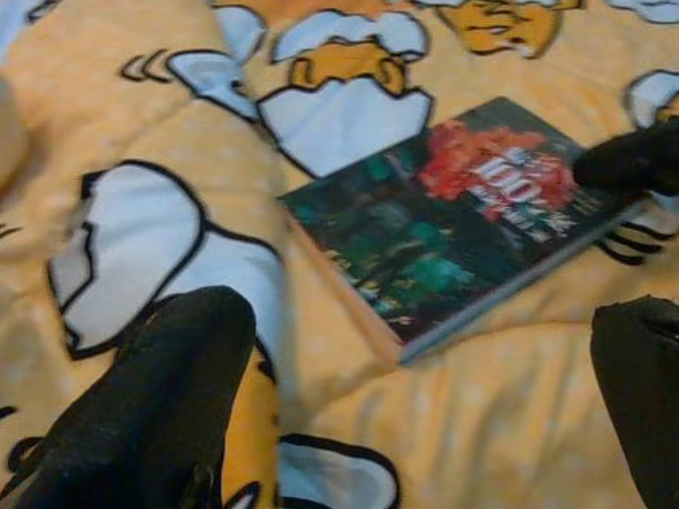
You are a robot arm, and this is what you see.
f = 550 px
<question>How far is the book at (459, 218) to pixel (417, 129) in inches? Tell me briefly.</question>
<answer>~3.9 inches</answer>
<question>Looking at this photo, what's the depth of the book at (459, 218) in inches? Tell me briefly.</question>
<answer>That's 13.5 inches.</answer>
<question>Can you tell how far pixel (405, 351) is from the camera in inches? Tell me briefly.</question>
<answer>That's 11.5 inches.</answer>
<question>Which is nearest the camera out of pixel (434, 465) and pixel (417, 129)? Tell me briefly.</question>
<answer>That's pixel (434, 465).</answer>
<question>Can you tell how far pixel (51, 238) is from the camera in inches? Tell me briefly.</question>
<answer>The depth is 13.0 inches.</answer>
<question>Work out whether pixel (31, 145) or pixel (572, 32) is the more distant one. Tell me briefly.</question>
<answer>Pixel (572, 32) is deeper.</answer>
